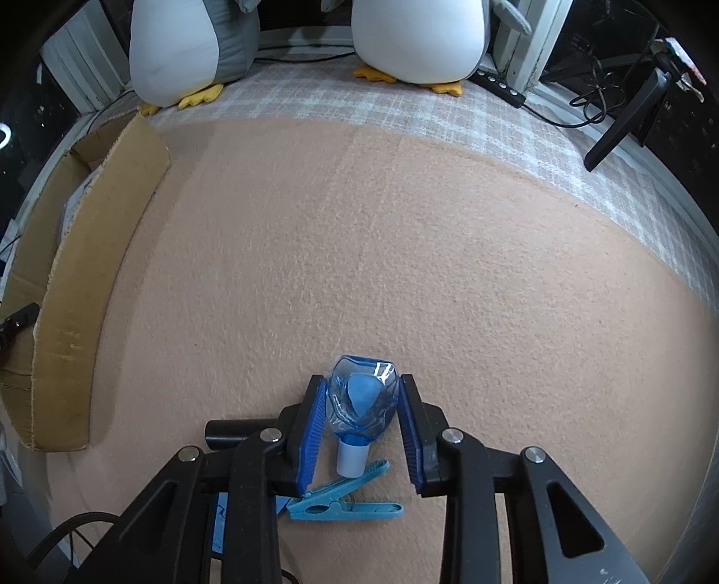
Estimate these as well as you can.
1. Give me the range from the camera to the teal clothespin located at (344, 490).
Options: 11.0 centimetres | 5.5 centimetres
11.0 centimetres
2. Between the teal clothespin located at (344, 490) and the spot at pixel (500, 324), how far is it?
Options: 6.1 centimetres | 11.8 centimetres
11.8 centimetres
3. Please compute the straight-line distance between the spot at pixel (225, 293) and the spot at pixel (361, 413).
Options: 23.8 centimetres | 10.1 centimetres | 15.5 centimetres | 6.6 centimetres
10.1 centimetres
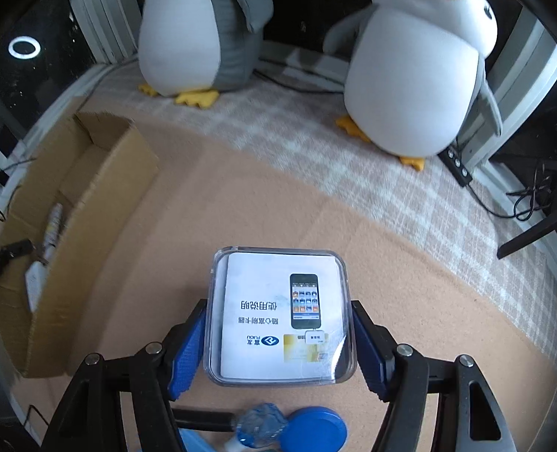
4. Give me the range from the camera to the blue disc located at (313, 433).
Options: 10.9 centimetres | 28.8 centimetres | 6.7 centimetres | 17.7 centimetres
10.9 centimetres
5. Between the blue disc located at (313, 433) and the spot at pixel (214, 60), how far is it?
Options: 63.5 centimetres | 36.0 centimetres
36.0 centimetres
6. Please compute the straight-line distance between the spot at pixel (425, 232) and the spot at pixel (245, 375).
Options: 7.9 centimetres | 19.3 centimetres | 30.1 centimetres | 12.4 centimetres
19.3 centimetres
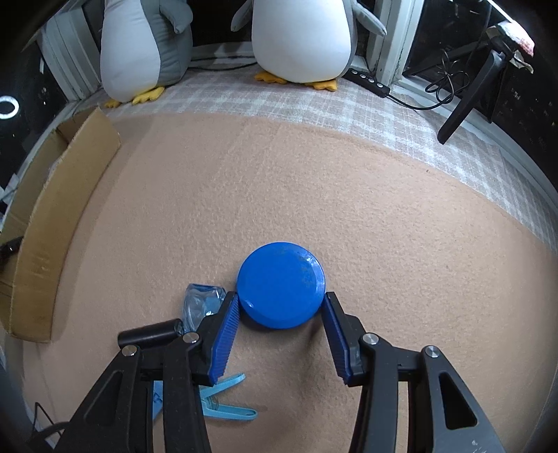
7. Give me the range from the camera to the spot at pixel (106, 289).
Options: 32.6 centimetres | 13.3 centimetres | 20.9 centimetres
13.3 centimetres
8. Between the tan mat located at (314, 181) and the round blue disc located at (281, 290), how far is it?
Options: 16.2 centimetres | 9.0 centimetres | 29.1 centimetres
9.0 centimetres
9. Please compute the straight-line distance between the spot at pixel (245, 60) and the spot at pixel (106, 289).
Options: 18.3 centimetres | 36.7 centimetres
36.7 centimetres
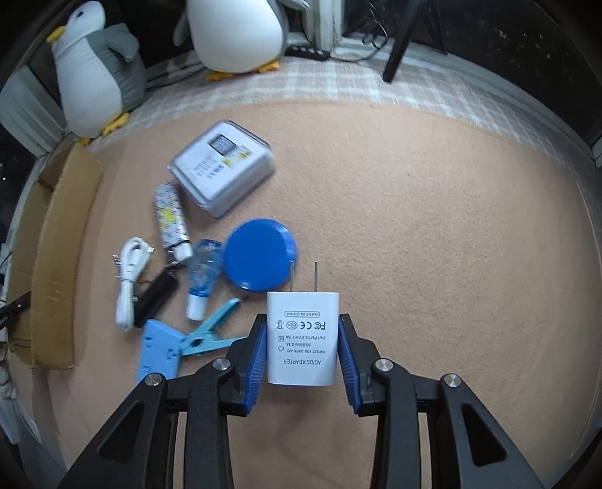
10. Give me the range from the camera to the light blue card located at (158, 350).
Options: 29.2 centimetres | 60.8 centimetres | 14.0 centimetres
14.0 centimetres
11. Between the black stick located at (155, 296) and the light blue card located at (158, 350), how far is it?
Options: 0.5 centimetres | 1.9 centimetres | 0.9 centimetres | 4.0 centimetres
4.0 centimetres
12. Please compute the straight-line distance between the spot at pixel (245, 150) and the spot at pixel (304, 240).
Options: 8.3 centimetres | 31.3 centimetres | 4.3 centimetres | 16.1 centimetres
8.3 centimetres
